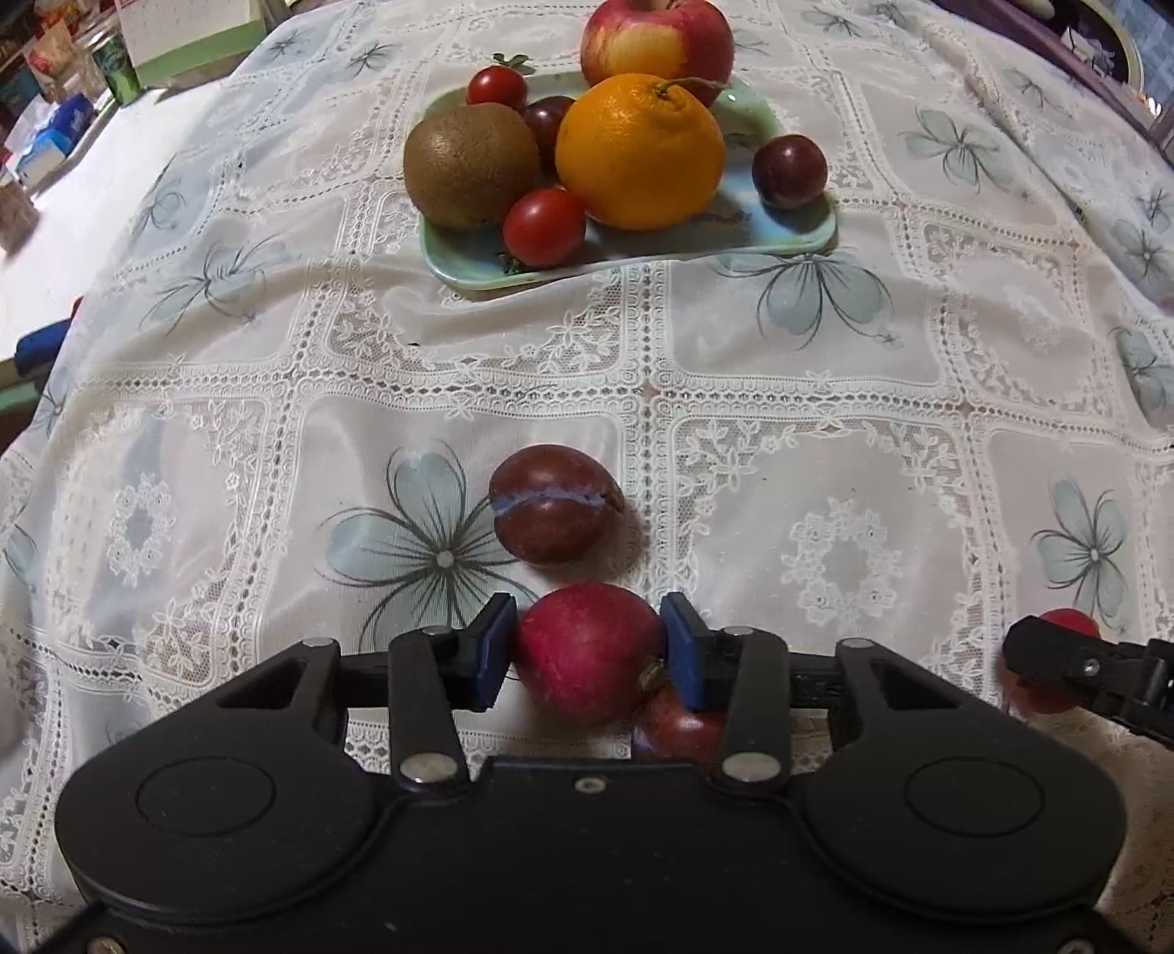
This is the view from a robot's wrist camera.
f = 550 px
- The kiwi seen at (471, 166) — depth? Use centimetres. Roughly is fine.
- approx. 19 cm
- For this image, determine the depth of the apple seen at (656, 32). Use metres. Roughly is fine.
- approx. 0.18 m
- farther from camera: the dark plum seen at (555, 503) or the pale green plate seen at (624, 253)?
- the pale green plate
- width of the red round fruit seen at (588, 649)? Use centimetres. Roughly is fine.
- approx. 3 cm
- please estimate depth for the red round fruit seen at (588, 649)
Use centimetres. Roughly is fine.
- approx. 13 cm
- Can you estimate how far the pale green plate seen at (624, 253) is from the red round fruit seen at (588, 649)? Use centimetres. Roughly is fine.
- approx. 16 cm
